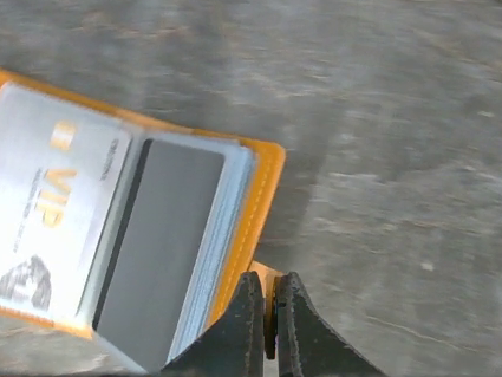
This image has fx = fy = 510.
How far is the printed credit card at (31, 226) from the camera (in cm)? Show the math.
Actual size ≈ 9.4 cm
Endpoints: (7, 309), (69, 102)
Size in the image = √((69 - 7)² + (309 - 102)²) = 216 px
Distance = focal length × actual size / size in the image = 510 × 9.4 / 216 = 22.2 cm
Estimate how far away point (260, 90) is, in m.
0.231
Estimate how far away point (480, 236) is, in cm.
24.0
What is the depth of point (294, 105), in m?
0.232
